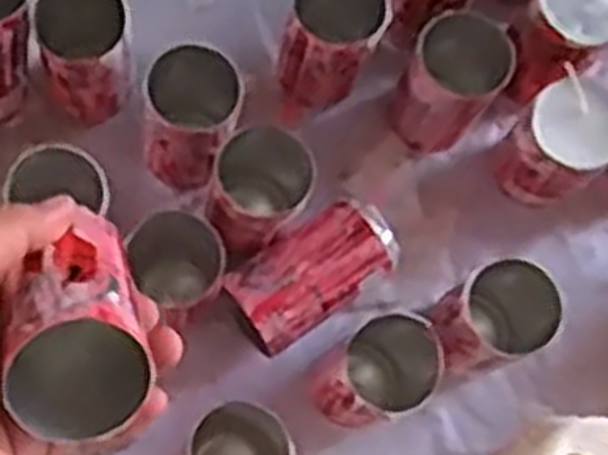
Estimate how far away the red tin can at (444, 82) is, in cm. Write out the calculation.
Edges: (493, 20), (402, 142)
Real span: about 8.9 cm
Span in the image = sqrt((493 - 402)^2 + (142 - 20)^2) = 152 px
Focal length: about 1140 px
Distance = focal length * real span / span in the image = 1140 * 8.9 / 152 = 66.8 cm
